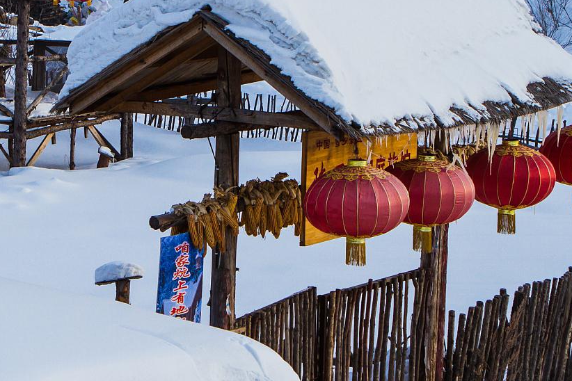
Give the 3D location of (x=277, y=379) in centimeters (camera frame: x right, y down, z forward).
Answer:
(-4, 86, 635)

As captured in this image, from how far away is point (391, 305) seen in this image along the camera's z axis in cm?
930

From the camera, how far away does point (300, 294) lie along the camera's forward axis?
808cm

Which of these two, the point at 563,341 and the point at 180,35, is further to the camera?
the point at 563,341

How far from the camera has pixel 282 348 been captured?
8.08 metres

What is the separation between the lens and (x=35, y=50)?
20.6 m

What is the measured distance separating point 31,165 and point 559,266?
850 centimetres

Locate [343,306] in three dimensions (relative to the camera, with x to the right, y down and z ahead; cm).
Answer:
(34, 70, 844)

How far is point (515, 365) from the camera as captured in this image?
1002 centimetres

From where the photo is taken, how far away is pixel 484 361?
32.2 feet

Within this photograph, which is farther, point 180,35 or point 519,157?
point 519,157

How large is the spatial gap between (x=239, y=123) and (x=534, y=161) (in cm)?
222

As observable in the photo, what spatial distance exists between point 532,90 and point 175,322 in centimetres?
367

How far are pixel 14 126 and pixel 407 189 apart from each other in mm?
11655

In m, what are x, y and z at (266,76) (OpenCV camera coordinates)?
(-0.11, -0.63, 7.59)

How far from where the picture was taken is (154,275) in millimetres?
13687

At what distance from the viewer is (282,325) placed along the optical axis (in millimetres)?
8058

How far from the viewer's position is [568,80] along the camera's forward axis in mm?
9913

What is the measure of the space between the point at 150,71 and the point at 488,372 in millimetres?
3451

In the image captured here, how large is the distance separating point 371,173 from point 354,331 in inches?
52.4
